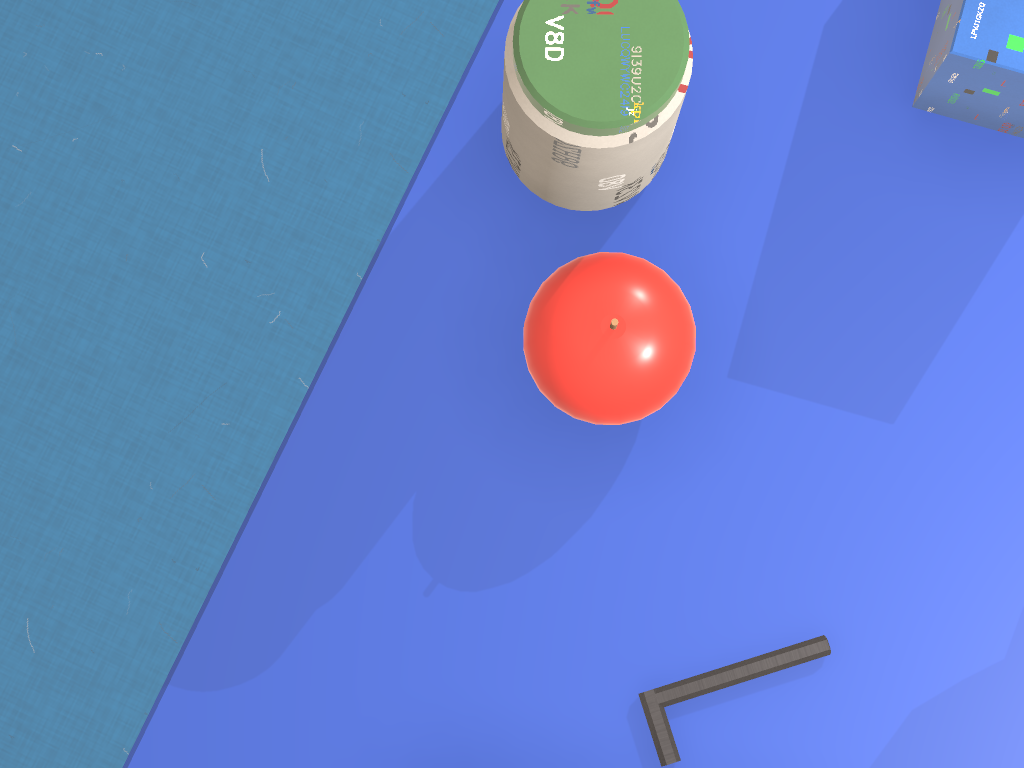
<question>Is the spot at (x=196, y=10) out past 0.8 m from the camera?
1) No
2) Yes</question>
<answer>2</answer>
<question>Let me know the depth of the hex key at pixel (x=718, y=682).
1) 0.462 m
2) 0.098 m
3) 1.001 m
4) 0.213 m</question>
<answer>3</answer>
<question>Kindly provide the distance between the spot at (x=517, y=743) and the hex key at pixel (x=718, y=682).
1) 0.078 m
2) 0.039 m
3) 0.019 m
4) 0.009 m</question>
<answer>1</answer>
